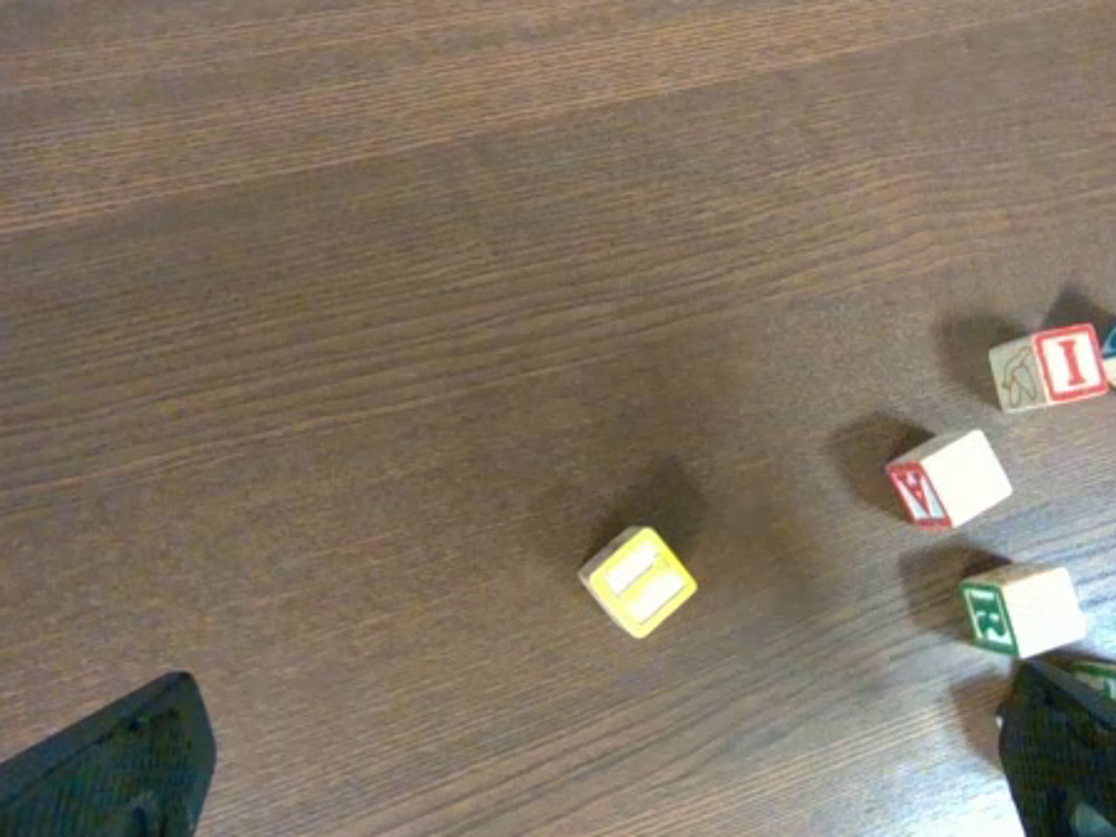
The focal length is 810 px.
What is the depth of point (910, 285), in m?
0.360
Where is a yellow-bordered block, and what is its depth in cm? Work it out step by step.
Position in the image: (636, 576)
Opposite edges: (609, 547), (668, 615)
Apparent size = √((668 − 609)² + (615 − 547)²) = 90 px
Actual size ≈ 3.3 cm
Distance from the camera = focal length × actual size ÷ apparent size = 810 × 3.3 ÷ 90 = 29.7 cm
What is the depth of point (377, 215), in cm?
32.3
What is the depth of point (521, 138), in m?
0.338
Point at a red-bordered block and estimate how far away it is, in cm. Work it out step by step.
Position in the image: (1067, 347)
Opposite edges: (1063, 330), (1078, 400)
Apparent size = √((1078 − 1063)² + (400 − 330)²) = 72 px
Actual size ≈ 3.0 cm
Distance from the camera = focal length × actual size ÷ apparent size = 810 × 3.0 ÷ 72 = 33.8 cm
